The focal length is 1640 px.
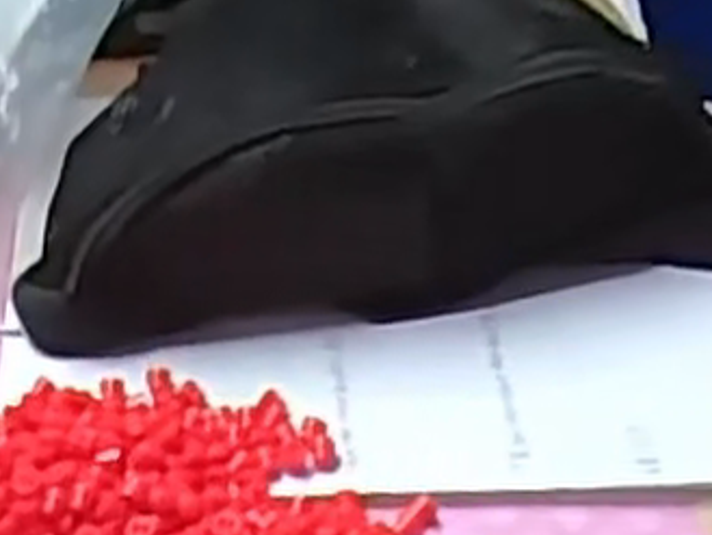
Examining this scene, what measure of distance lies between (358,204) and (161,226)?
0.241 feet

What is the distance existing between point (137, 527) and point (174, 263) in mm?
114

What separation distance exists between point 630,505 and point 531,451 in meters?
0.04

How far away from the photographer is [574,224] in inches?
25.40

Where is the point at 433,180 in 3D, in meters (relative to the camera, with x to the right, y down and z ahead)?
(0.028, -0.032, 0.618)

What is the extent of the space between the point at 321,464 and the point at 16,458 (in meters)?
0.11

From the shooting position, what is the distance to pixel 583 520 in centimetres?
56.5

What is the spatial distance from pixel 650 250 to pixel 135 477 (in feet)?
0.76

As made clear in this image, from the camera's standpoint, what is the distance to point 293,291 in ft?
2.06

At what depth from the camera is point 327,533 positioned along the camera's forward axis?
54.5 centimetres

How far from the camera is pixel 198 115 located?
617mm

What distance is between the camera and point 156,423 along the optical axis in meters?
0.58

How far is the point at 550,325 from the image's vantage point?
63.9 cm

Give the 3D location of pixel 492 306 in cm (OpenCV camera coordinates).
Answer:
(5.1, 1.5, 64.4)

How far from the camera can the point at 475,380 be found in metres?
0.61

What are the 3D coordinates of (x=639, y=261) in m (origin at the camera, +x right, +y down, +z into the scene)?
(0.109, -0.002, 0.663)

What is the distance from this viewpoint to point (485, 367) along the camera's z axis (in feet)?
2.03

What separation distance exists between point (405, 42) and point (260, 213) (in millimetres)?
104
